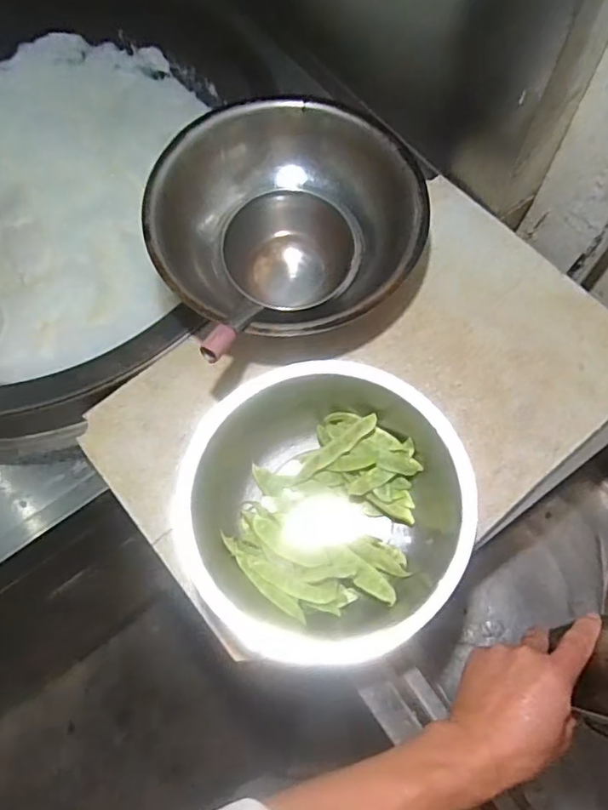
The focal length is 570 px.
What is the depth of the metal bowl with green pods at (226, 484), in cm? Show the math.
Edge pixels: (324, 360), (324, 667)
Real span ≈ 32.1 cm
Span in pixels = 667 − 360 = 307 px
Depth = focal length × real span / span in pixels = 570 × 32.1 / 307 = 59.6 cm
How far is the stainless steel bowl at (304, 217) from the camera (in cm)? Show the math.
Edge pixels: (142, 217), (430, 217)
Real span ≈ 35.4 cm
Span in pixels = 430 − 142 = 288 px
Depth = focal length × real span / span in pixels = 570 × 35.4 / 288 = 70.1 cm
